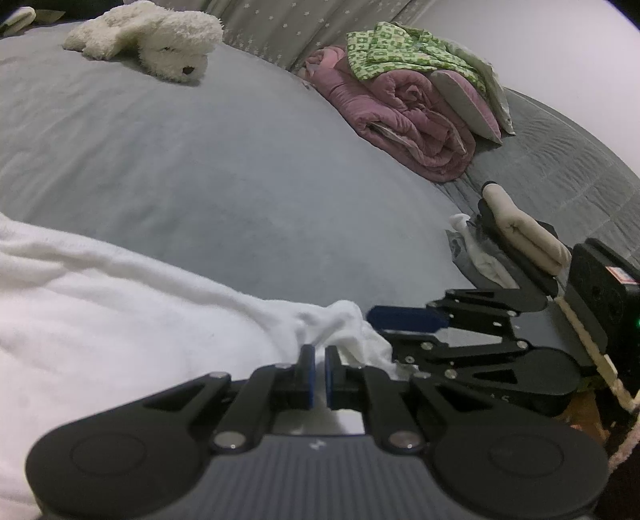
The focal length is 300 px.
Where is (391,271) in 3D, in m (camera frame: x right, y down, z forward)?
(0.076, -0.011, 0.306)

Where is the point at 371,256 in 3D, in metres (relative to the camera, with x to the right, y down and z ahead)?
(0.054, -0.025, 0.299)

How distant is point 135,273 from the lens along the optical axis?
11.5cm

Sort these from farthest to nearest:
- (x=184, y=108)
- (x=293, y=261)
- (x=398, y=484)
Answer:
(x=184, y=108) → (x=293, y=261) → (x=398, y=484)

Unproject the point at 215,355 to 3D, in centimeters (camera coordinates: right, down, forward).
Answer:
(-4.4, 3.2, 12.2)

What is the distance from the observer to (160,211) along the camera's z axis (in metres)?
0.164

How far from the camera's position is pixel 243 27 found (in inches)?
60.10

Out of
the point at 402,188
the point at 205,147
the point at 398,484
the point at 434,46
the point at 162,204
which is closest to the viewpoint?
the point at 398,484

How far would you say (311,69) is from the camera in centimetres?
167.4

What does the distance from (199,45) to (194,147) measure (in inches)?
9.40

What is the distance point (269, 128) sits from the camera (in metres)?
0.392

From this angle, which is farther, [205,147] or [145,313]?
[205,147]

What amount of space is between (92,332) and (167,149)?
18.1 centimetres

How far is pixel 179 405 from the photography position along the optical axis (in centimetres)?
7.7

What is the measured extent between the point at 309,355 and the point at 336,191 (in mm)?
285

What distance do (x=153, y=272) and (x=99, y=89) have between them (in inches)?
10.61

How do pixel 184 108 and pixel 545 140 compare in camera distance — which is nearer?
pixel 184 108

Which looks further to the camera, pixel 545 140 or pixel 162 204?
pixel 545 140

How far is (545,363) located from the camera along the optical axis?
0.446ft

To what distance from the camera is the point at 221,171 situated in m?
0.239

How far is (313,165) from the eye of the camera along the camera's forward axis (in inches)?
15.21

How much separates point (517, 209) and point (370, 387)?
516mm

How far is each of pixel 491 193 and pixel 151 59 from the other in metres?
0.639
